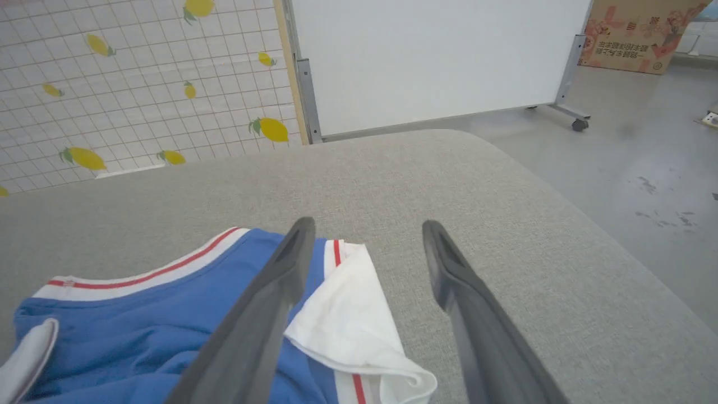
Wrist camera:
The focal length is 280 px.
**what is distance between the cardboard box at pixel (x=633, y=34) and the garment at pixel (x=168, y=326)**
about 279.5 centimeters

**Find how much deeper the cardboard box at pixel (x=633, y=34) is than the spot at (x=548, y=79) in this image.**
about 56.6 centimeters

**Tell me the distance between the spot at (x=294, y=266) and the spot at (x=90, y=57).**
about 99.4 centimeters

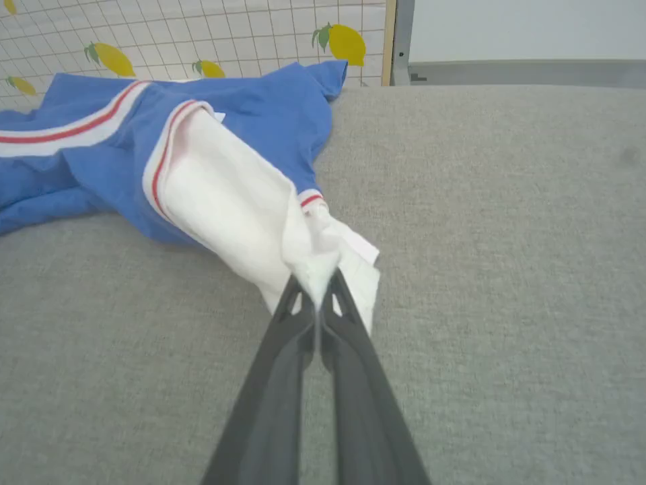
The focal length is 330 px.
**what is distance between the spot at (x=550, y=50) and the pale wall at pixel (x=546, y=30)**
about 5.5 centimeters

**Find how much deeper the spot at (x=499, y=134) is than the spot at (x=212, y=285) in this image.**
about 7.3 centimeters

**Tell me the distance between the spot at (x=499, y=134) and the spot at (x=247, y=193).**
about 21.6 centimeters

